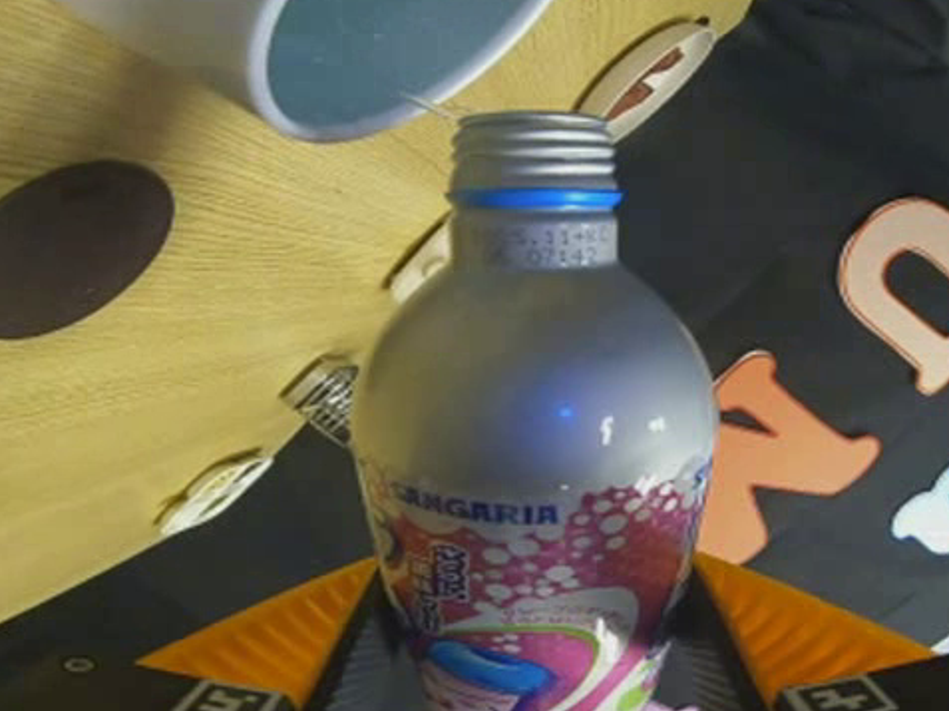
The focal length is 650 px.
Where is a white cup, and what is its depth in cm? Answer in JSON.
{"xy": [355, 22], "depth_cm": 14.8}
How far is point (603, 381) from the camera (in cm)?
9.4
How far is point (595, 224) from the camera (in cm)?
10.3
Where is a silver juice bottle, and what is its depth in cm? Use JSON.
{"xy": [532, 411], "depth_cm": 9.1}
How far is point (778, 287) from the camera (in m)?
0.830
